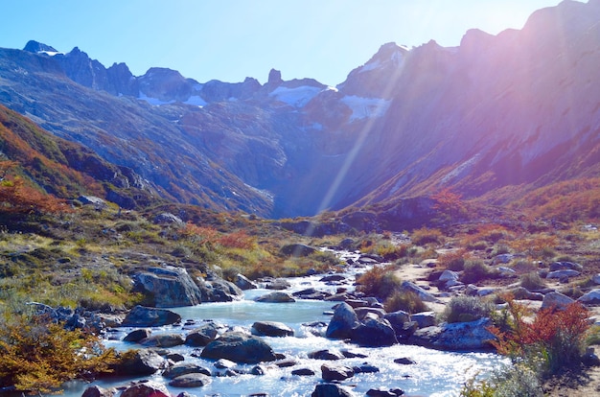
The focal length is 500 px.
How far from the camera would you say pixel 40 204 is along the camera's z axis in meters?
30.3

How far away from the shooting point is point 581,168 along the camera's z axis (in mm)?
69688

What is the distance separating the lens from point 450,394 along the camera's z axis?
442 inches

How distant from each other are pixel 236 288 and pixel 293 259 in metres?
15.9

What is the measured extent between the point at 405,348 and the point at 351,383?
3.87m

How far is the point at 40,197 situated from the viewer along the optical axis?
31.3 meters

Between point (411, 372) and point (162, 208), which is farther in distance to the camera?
point (162, 208)

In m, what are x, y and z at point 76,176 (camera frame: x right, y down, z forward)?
(-30.36, -2.93, 67.25)

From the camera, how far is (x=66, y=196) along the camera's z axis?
57.4m

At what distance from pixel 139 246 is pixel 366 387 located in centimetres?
2201

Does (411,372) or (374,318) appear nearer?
(411,372)

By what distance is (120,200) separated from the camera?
7106cm

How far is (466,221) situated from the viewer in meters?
65.2

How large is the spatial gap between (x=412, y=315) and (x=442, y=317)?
56.3 inches

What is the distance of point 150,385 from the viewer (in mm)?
10328

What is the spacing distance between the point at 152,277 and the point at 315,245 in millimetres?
35194

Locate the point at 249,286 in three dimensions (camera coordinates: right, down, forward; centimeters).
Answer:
(-303, 528, 2986)

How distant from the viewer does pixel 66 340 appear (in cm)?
1159

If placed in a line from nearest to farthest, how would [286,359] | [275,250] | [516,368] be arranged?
1. [516,368]
2. [286,359]
3. [275,250]

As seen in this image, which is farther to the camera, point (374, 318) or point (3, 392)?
point (374, 318)

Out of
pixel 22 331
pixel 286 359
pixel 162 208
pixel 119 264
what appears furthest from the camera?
pixel 162 208

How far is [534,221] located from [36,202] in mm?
48614

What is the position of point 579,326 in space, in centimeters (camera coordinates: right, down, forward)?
(635, 291, 1127)
